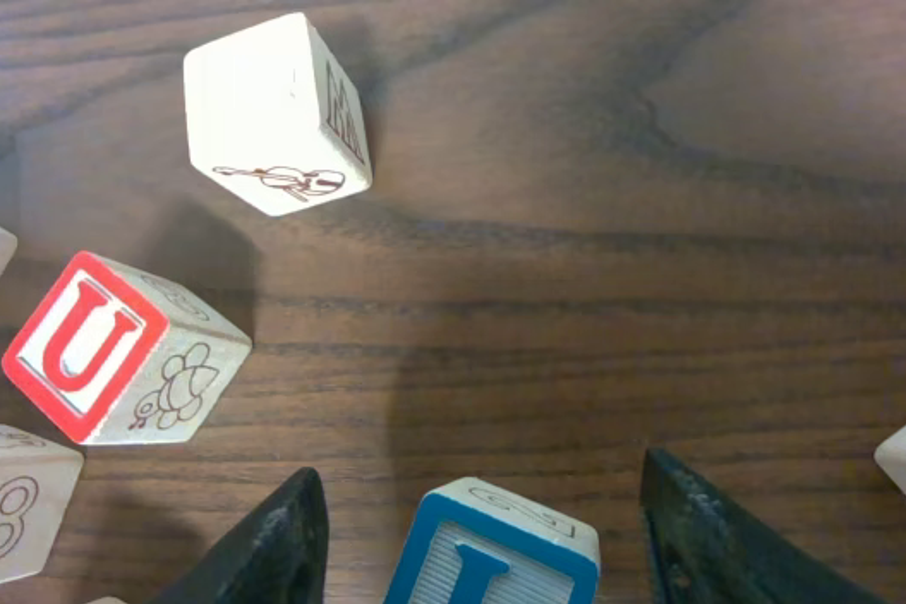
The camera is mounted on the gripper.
Query: Is the red-lettered cube seen at (126, 354) higher or lower than the gripper's aim point in the wrist camera, and by what distance, in mm? A rough figure will do. Use signs: + is up.
Result: +17
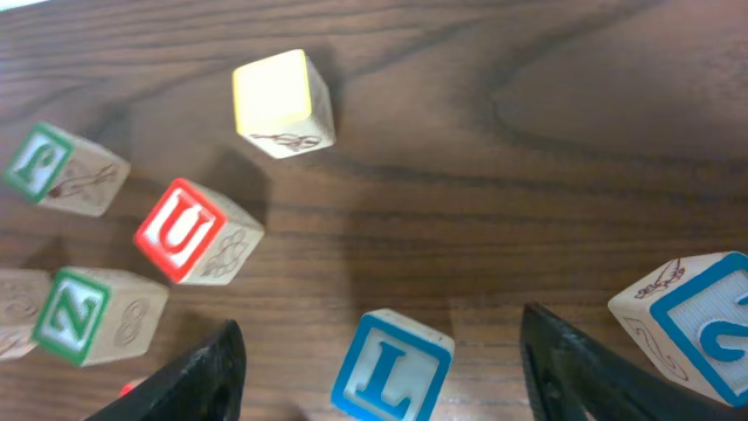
Query: Is the blue-lettered cube seen at (399, 358) higher or lower than the gripper's aim point in the wrist camera, and by what distance, in mm? A rough figure will do. Use signs: + is up.
Result: -18
